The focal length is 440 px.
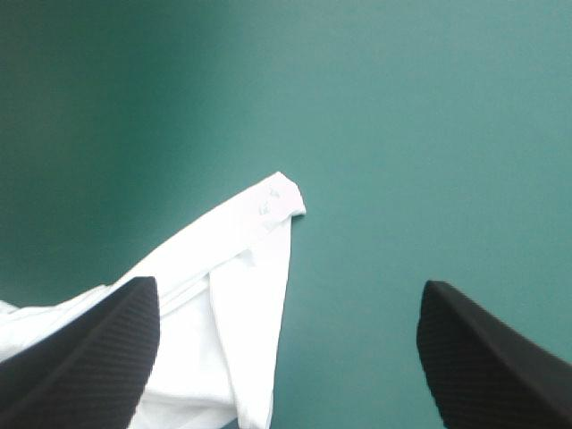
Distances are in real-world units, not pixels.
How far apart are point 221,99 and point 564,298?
385mm

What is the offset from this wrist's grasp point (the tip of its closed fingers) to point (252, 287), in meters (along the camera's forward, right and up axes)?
(0.274, -0.031, -0.052)

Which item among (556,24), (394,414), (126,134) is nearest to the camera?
(394,414)

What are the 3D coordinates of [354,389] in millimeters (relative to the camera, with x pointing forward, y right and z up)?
(379, 59, -167)

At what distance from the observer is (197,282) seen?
1.305 feet

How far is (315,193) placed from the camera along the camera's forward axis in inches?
17.17

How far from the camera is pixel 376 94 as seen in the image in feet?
1.564

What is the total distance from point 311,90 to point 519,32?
0.836 feet

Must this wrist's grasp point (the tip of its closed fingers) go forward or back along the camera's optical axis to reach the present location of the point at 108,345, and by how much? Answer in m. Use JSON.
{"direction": "back", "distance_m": 0.031}

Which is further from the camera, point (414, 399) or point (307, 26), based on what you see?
point (307, 26)

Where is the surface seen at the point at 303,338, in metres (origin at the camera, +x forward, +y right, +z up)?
(0.391, 0.016, -0.128)

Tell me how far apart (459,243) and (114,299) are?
38.5 cm

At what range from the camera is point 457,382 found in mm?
99

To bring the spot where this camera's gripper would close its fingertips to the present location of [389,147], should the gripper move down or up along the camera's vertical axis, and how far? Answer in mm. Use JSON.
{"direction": "up", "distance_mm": 80}

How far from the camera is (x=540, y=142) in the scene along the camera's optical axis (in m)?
0.466

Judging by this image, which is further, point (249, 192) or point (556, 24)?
point (556, 24)

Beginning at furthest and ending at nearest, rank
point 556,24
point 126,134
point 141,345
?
point 556,24 > point 126,134 > point 141,345

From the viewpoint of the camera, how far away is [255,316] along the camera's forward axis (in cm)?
38.7

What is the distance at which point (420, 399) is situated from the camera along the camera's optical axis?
379mm

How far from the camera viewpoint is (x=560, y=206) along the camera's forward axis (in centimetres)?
44.3

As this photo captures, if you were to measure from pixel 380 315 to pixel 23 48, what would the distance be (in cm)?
45.4

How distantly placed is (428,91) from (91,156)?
356 millimetres

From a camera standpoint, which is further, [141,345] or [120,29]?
[120,29]

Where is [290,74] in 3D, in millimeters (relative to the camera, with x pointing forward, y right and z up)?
(480, 5, 129)

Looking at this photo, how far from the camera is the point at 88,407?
0.271 feet

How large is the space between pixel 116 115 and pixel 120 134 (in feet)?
0.072

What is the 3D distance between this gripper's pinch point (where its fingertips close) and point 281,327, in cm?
28.3
